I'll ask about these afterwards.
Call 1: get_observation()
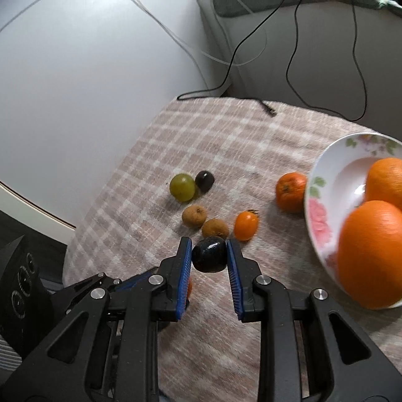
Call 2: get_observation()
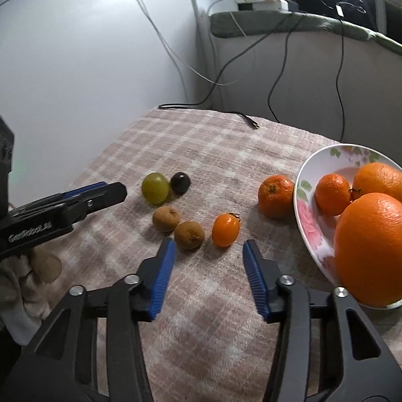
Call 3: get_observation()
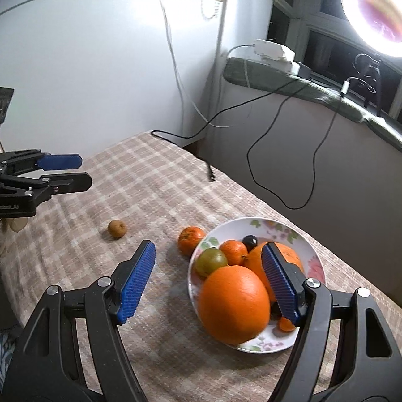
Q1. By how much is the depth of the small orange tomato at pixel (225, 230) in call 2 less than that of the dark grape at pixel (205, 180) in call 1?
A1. 7.1 cm

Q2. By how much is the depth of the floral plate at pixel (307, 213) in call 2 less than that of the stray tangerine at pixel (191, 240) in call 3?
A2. 8.6 cm

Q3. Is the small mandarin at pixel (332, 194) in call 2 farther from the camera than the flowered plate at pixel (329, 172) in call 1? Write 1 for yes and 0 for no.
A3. 0

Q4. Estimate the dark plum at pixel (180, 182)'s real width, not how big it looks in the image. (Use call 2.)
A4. Approx. 2.3 cm

